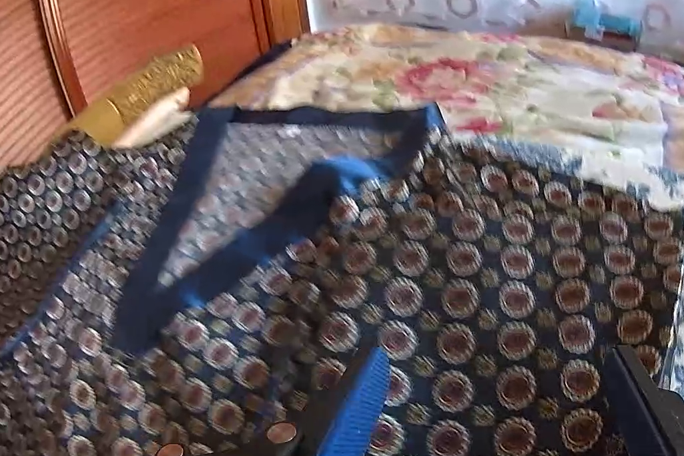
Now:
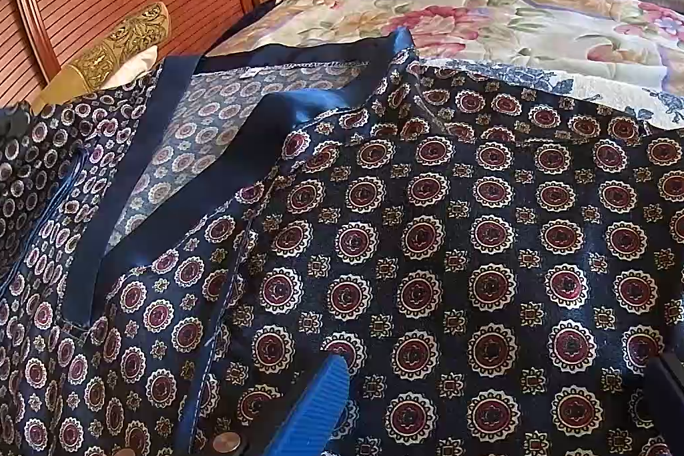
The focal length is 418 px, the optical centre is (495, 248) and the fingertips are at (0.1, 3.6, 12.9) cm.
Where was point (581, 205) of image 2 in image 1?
[589, 268]
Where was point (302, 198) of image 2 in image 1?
[357, 260]
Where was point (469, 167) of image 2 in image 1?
[497, 239]
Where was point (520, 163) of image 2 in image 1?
[539, 234]
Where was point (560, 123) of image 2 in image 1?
[571, 201]
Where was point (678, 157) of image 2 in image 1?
[670, 231]
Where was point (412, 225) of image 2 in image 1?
[450, 287]
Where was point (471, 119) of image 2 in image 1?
[495, 195]
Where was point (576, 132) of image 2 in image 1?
[585, 210]
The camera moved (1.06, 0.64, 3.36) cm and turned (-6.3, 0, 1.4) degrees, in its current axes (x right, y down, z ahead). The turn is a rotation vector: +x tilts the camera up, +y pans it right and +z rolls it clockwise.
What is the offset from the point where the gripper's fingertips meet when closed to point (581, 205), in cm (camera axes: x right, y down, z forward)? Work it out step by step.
Same point in image 1: (589, 268)
Lens distortion: too large to triangulate
Estimated depth ≈ 13.9 cm
Right of the camera = (x - centre x) × depth / focal length = (581 - 495) × 13.9 / 418 = 2.9 cm
Down from the camera = (y - centre y) × depth / focal length = (205 - 248) × 13.9 / 418 = -1.4 cm
Offset = (right, down, depth) - fingertips = (2.9, -1.4, 13.9) - (0.1, 3.6, 12.9) = (2.8, -5.0, 1.0) cm
Between the fingers? no
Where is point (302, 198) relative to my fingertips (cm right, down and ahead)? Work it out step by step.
Same point in image 1: (357, 260)
Lens distortion: too large to triangulate
Estimated depth ≈ 14.2 cm
Right of the camera ≈ -7.2 cm
Down from the camera ≈ -1.8 cm
Offset = (right, down, depth) - fingertips = (-7.2, -1.8, 14.2) - (0.1, 3.6, 12.9) = (-7.3, -5.4, 1.3) cm
Between the fingers? no
